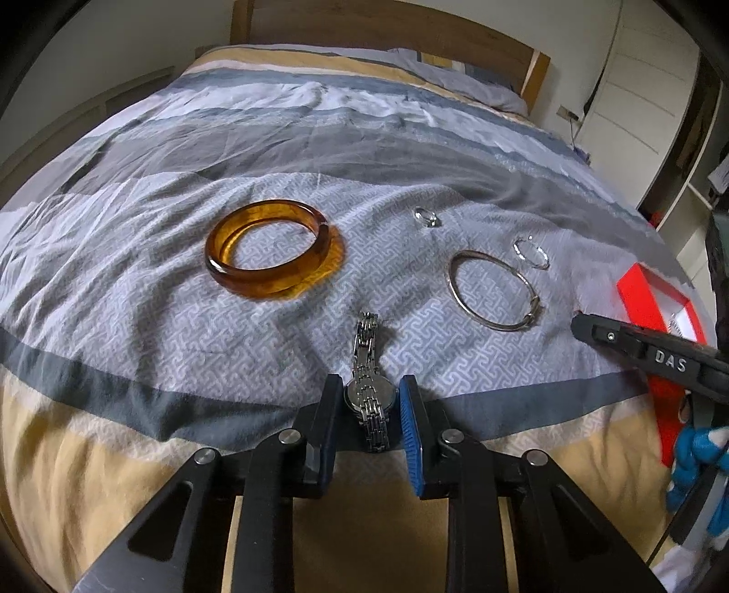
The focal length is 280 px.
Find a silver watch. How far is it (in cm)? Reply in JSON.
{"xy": [370, 398], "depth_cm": 11.2}
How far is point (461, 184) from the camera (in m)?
0.25
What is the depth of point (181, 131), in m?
0.26
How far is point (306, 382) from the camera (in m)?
0.11
